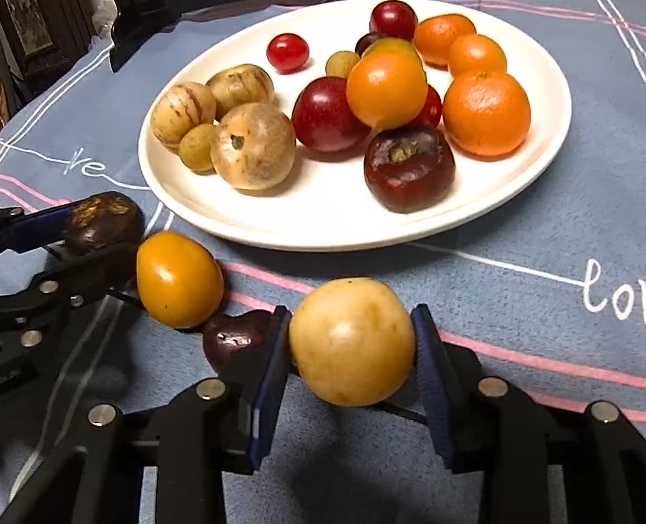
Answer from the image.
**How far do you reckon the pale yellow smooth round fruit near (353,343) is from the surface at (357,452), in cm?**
About 5.3 cm apart.

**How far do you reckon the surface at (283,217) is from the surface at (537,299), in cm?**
About 12.0 cm apart.

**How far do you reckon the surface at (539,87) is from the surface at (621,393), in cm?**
About 16.8 cm apart.

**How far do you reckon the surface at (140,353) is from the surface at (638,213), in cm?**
About 24.8 cm apart.

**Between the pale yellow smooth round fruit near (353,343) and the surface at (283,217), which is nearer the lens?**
The closer one is the pale yellow smooth round fruit near (353,343).

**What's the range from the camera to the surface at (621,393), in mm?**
Looks like 104 mm.

